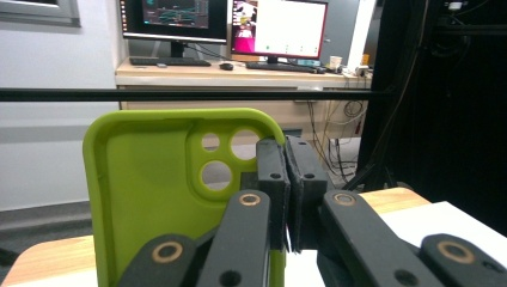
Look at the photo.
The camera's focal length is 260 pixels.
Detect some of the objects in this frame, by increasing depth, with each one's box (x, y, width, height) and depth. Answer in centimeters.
1. black keyboard: [129, 57, 83, 10]; 139.2 cm
2. computer monitor: [120, 0, 108, 57]; 154.4 cm
3. black keyboard: [245, 62, 69, 11]; 164.7 cm
4. computer monitor: [231, 0, 97, 63]; 168.3 cm
5. white cup: [329, 56, 13, 15]; 191.3 cm

